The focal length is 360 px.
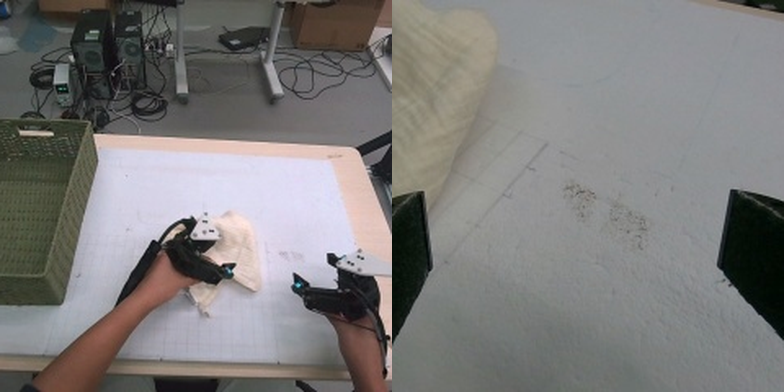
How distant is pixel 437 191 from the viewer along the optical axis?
0.172 meters

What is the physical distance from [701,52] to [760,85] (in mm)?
56

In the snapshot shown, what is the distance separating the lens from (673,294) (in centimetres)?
15.9

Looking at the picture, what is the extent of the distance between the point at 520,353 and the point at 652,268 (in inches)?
2.73

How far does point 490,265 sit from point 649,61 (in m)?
0.211

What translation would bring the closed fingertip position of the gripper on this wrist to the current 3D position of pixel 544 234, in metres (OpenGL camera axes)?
(-0.014, -0.012, -0.059)

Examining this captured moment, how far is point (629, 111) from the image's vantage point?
24.3 cm

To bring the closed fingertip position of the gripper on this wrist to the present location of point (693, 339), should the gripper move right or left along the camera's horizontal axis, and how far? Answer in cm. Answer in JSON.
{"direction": "right", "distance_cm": 4.9}

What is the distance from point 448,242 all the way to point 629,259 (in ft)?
0.281

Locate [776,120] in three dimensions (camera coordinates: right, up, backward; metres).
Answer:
(0.122, 0.050, -0.251)

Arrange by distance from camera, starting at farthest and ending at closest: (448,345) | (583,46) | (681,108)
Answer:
1. (583,46)
2. (681,108)
3. (448,345)

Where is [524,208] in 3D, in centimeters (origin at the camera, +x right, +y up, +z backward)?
(-3.3, -0.6, -18.1)

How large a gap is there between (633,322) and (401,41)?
18.3 cm

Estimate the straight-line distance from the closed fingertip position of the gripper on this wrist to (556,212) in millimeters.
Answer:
69

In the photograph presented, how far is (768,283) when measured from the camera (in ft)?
0.281

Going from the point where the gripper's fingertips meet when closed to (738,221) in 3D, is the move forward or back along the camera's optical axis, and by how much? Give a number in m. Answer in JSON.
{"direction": "back", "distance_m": 0.018}

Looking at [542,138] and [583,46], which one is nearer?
[542,138]

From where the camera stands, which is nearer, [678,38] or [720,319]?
[720,319]

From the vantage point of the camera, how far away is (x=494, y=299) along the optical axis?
0.483ft

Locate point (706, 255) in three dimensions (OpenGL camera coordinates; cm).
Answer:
(5.4, -2.8, -17.5)

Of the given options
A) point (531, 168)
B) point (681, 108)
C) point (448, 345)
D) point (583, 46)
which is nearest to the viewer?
point (448, 345)

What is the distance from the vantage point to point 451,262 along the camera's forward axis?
15.6cm

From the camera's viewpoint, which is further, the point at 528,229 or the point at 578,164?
the point at 578,164

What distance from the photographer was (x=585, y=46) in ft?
0.975

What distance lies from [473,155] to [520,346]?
0.371ft

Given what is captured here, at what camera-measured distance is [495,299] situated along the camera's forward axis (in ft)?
0.484

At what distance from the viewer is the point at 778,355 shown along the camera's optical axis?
14.8 centimetres
